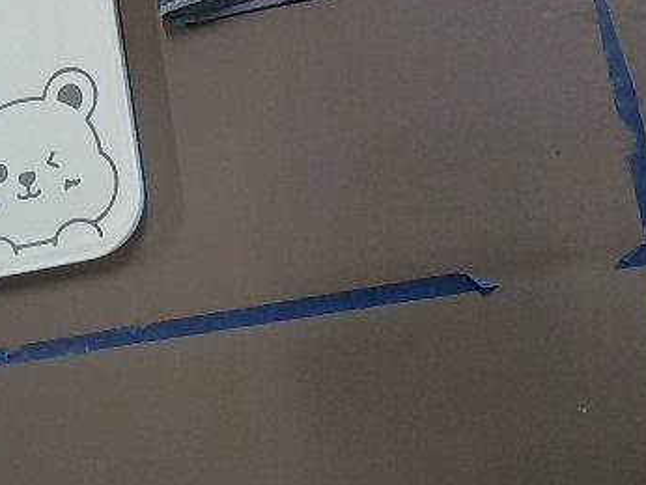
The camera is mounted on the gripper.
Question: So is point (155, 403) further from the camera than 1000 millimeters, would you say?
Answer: No

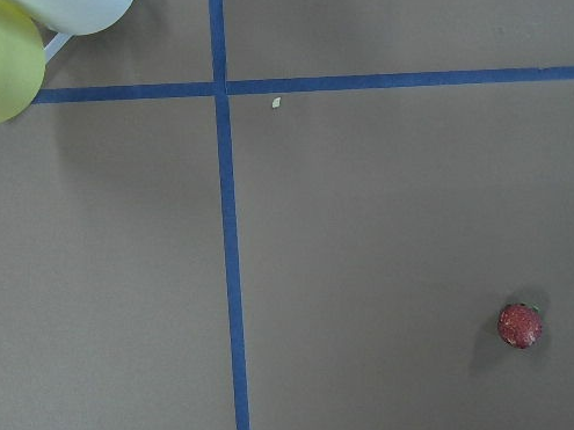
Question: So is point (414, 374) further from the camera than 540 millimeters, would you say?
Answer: No

